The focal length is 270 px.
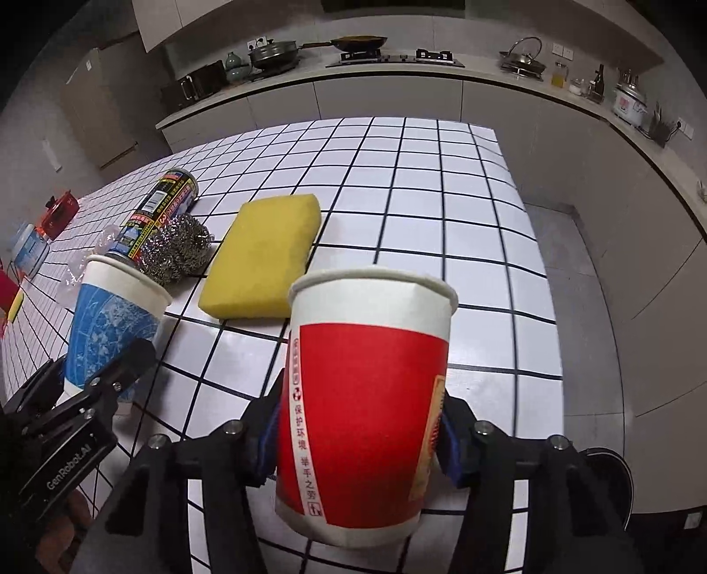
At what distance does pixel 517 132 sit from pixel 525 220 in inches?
54.80

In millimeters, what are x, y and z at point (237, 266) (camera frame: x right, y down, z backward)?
(-75, -24, -161)

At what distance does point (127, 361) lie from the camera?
0.11 metres

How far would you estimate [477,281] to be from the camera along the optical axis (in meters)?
0.16

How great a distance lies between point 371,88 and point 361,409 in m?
1.50

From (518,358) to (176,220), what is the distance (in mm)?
256

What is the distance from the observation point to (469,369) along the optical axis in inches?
5.33

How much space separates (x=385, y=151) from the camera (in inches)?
10.48

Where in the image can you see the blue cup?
[113,318]

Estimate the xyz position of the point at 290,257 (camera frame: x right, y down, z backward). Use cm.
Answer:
(-4.0, -2.9, -16.2)

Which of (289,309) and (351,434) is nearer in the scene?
(351,434)

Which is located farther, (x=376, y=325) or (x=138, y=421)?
(x=138, y=421)

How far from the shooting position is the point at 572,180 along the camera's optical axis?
1128mm

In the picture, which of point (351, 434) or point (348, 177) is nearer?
point (351, 434)

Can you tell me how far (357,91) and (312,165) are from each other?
125.2 cm

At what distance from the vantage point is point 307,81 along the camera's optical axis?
1067 mm

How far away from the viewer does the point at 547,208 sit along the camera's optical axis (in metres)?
1.38

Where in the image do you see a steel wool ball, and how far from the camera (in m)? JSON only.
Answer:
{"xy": [177, 252], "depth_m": 0.168}

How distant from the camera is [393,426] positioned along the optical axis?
0.07 m
